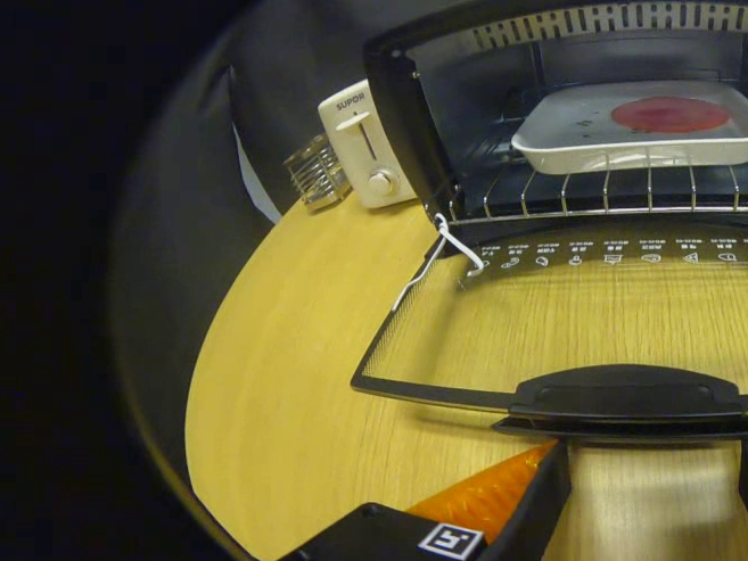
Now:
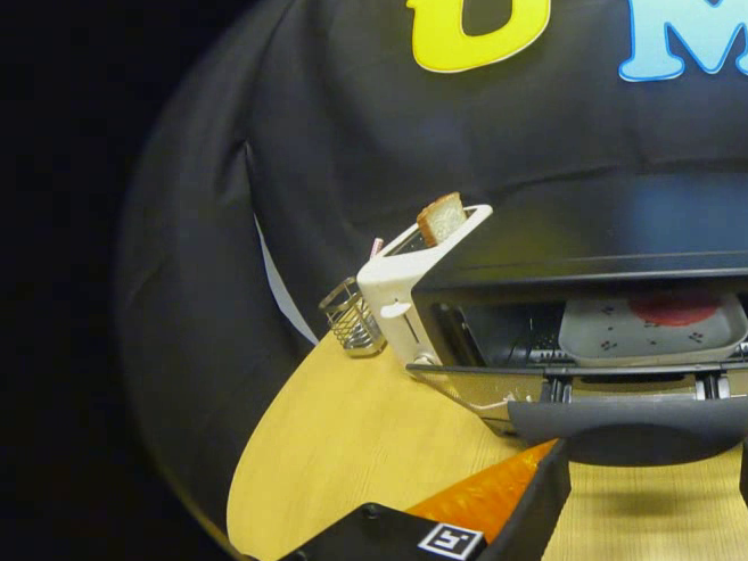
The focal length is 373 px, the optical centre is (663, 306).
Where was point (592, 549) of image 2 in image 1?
hidden
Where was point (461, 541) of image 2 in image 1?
on the gripper
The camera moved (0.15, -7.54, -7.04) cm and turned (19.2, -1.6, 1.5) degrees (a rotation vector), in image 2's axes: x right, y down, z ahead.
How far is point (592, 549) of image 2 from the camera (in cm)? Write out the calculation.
In image 1: hidden, so can't triangulate
Estimated depth ≈ 20.3 cm
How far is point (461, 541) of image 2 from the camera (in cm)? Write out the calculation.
In image 1: it moves with the camera, so can't triangulate
Estimated depth ≈ 6.2 cm
